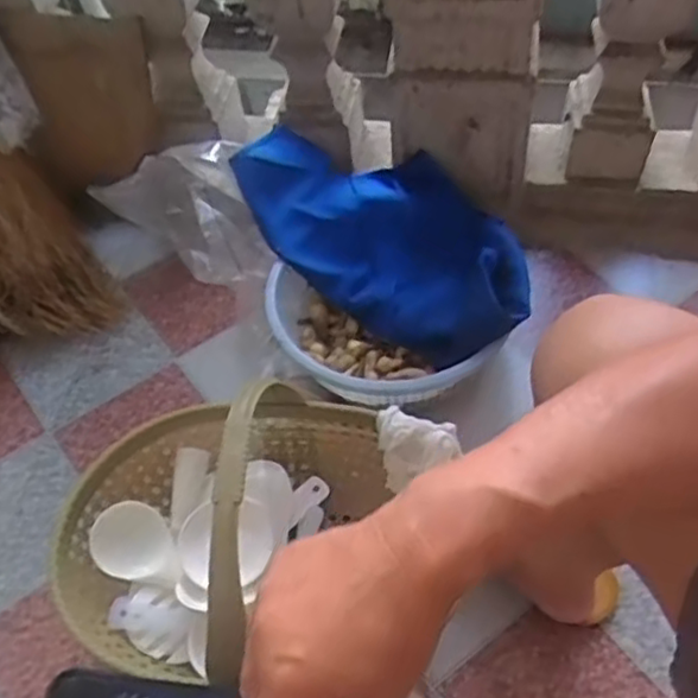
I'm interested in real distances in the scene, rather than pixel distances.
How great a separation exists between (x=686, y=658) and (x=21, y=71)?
1081 mm

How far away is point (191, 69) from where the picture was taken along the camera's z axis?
1.116 meters

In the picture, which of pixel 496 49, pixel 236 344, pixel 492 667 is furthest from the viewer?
pixel 236 344

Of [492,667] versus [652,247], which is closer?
[492,667]

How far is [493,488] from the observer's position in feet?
1.134

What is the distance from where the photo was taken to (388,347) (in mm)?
1026

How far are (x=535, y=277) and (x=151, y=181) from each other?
22.02 inches

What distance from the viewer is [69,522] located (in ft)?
2.676

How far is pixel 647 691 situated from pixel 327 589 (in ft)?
1.911

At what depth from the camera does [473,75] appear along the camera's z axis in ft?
3.224

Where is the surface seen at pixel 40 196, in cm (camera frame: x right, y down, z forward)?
(-42.2, -20.8, 112.7)

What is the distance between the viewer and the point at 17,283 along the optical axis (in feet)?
3.505

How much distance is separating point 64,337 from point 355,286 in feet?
1.337

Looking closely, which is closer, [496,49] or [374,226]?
[496,49]

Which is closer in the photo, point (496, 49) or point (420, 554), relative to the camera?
point (420, 554)

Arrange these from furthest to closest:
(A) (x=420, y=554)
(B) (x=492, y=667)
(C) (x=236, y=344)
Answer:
(C) (x=236, y=344), (B) (x=492, y=667), (A) (x=420, y=554)

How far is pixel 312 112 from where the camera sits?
112.5cm

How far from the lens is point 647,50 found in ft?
3.092

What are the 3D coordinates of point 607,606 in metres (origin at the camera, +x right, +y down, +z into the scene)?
(0.282, 0.280, 0.804)

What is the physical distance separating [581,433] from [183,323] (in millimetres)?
862

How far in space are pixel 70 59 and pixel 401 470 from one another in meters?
0.721

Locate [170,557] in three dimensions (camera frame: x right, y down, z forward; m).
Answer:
(-0.185, 0.222, 0.824)

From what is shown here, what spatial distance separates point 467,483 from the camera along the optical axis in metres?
0.355
